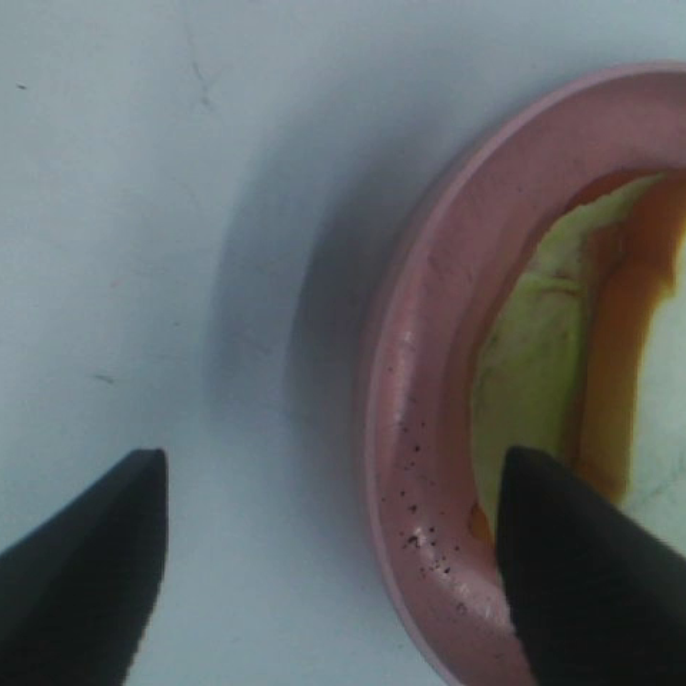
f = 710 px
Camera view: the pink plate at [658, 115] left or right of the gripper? right
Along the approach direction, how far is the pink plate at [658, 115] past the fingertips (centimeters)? 12.5
